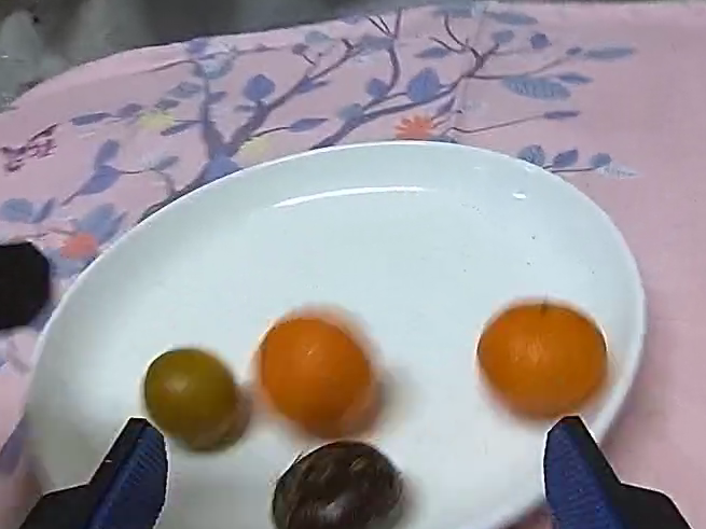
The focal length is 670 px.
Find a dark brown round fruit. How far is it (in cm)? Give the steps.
Location: (338, 499)
Edge pixels: (277, 528), (396, 469)
Apparent span = sqrt((396 - 277)**2 + (528 - 469)**2) = 133 px
Real span ~ 4.1 cm
Distance from the camera = focal length * real span / apparent span = 670 * 4.1 / 133 = 20.7 cm
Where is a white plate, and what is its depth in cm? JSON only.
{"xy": [416, 240], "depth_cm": 32.1}
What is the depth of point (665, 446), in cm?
20.9
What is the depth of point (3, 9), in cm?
115.6
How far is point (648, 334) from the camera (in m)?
0.252
